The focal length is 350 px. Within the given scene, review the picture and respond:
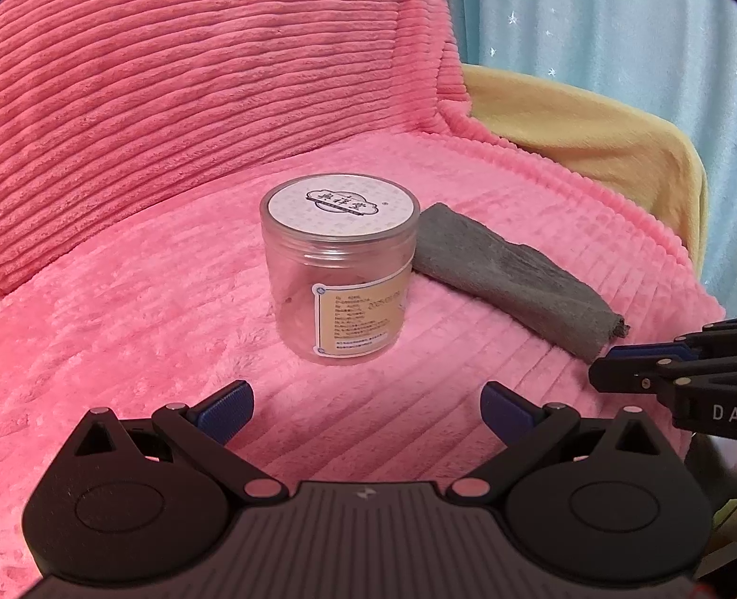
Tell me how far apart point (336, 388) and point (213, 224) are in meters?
0.21

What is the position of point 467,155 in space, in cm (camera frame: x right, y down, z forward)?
(14.9, -22.0, 49.5)

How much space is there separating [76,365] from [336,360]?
7.55 inches

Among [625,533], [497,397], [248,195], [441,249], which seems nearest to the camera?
[625,533]

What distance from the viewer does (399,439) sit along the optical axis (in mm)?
169

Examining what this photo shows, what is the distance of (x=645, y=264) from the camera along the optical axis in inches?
12.03

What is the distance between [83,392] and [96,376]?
0.01 metres

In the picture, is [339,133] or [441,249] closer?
[441,249]

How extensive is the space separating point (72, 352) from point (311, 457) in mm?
200

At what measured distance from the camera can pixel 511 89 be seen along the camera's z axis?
48.8 cm

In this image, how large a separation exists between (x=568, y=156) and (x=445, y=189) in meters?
0.26

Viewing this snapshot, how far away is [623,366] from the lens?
0.534 feet

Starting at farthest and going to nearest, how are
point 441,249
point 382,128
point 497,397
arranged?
point 382,128 → point 441,249 → point 497,397

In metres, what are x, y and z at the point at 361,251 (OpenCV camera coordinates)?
(-0.003, -0.022, 0.162)

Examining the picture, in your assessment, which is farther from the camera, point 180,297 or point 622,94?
point 622,94

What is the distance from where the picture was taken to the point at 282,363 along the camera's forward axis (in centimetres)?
20.1

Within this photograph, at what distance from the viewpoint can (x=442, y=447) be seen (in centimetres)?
16.5

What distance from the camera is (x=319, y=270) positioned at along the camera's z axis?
16.7 centimetres

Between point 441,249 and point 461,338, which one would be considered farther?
point 441,249

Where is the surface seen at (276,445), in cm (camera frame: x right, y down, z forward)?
(-4.7, 7.3, 16.4)

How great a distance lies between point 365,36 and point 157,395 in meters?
0.52

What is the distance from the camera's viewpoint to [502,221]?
0.34m

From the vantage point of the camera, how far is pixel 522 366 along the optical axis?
0.665ft
